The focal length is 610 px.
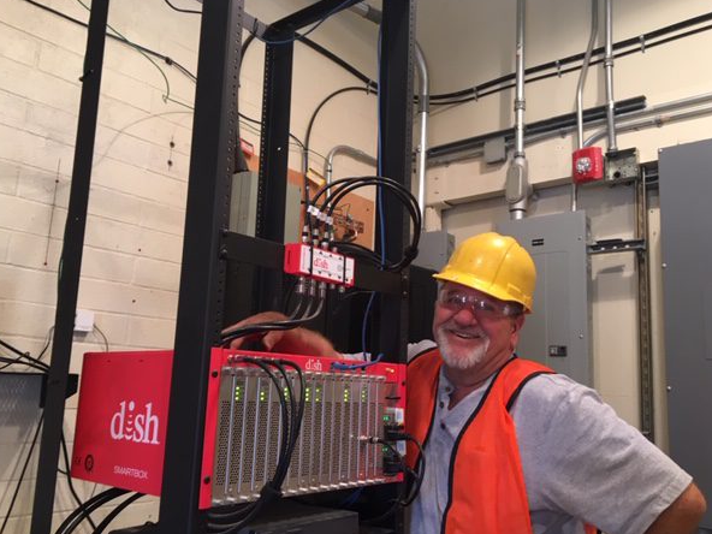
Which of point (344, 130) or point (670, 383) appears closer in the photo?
point (670, 383)

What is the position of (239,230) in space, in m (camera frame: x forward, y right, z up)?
(1.97, -0.38, 0.12)

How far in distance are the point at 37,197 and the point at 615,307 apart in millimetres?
2616

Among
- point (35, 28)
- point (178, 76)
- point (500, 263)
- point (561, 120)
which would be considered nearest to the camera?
point (500, 263)

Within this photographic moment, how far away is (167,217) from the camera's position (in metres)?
2.53

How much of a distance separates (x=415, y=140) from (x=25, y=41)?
2338mm

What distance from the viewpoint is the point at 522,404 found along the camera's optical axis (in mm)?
1491

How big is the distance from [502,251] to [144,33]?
1.81 meters

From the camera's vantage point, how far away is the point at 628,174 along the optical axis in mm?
2965

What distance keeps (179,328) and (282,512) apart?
1.37ft

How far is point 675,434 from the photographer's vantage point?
251cm

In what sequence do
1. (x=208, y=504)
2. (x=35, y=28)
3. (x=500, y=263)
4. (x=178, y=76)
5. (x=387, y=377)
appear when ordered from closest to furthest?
(x=208, y=504) < (x=387, y=377) < (x=500, y=263) < (x=35, y=28) < (x=178, y=76)

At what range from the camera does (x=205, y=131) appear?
3.43 feet

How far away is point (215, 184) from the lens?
1.01 m

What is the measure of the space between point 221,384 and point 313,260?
300 millimetres

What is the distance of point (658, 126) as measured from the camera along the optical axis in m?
3.01

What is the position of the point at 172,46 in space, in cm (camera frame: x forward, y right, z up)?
(265, -80, 96)

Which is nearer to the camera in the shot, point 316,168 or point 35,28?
point 35,28

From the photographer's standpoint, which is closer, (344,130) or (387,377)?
(387,377)

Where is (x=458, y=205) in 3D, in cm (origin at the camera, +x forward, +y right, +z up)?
(378, 64, 39)

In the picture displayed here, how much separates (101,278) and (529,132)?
7.83ft

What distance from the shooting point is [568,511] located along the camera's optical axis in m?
1.42

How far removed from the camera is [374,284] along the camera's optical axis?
4.42 ft
